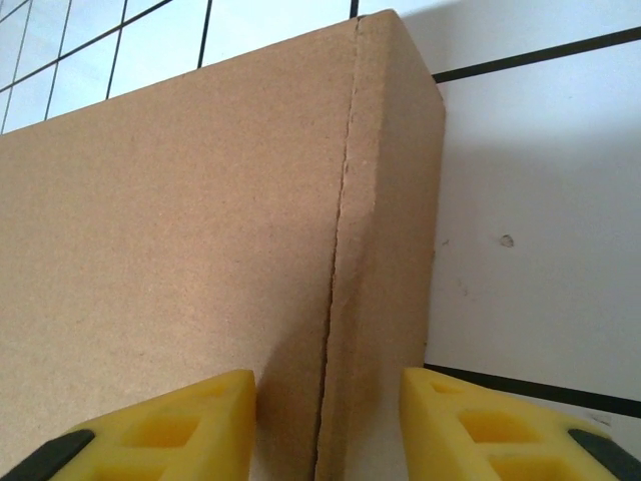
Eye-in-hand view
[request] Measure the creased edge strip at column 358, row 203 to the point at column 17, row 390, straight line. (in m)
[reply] Around 0.156m.
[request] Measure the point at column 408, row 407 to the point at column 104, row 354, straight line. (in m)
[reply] Around 0.100m.
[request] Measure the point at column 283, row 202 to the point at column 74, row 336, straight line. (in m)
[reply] Around 0.097m.
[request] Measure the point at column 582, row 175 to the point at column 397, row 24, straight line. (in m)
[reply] Around 0.066m.
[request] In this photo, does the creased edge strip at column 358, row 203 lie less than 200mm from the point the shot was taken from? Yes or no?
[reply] Yes.
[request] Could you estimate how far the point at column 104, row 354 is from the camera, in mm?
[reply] Around 129mm.
